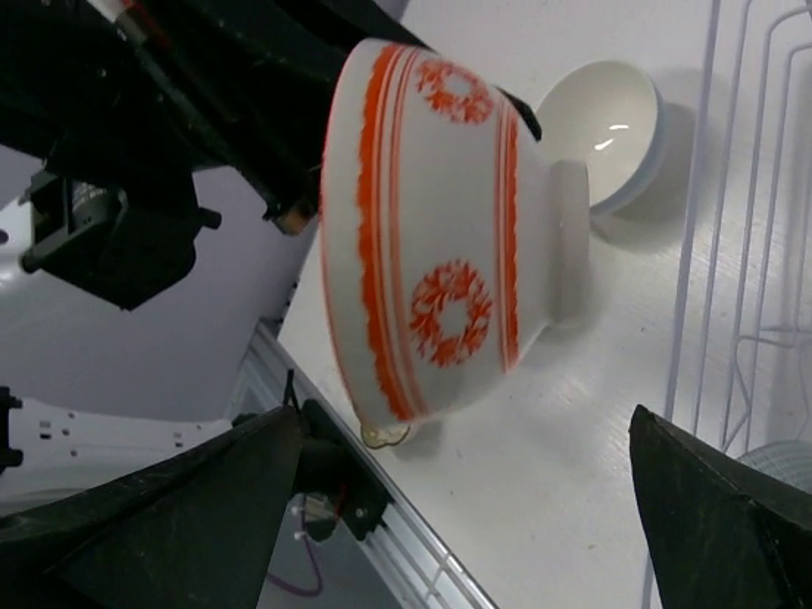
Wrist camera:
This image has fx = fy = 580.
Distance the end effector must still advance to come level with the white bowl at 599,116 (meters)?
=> Roughly 0.365 meters.
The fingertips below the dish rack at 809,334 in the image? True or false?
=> True.
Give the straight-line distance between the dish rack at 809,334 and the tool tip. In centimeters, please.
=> I estimate 32.0 centimeters.
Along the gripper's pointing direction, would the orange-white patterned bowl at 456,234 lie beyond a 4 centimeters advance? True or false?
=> false
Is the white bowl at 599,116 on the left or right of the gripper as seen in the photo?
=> It's right for the white bowl at 599,116.
